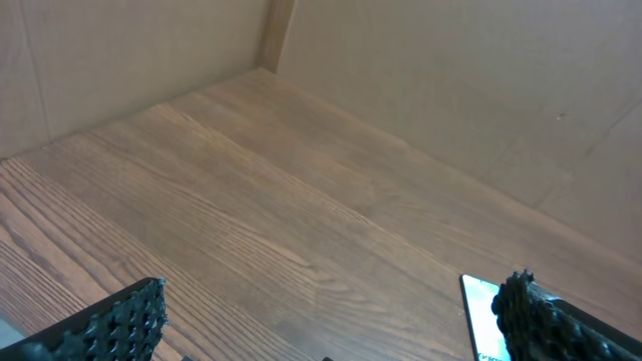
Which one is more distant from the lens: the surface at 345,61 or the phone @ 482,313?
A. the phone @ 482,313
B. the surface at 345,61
B
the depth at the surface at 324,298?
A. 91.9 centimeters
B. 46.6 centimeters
B
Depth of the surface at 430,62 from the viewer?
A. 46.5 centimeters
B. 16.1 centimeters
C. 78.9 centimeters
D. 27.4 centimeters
C
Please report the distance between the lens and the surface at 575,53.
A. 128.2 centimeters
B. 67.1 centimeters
B
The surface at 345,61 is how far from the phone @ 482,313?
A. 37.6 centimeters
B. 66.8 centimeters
B
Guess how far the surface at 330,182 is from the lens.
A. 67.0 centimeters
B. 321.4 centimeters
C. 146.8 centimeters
A
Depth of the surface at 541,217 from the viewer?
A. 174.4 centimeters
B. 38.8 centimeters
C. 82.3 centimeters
C
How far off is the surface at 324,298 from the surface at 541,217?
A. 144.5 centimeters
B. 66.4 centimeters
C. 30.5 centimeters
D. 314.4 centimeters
B
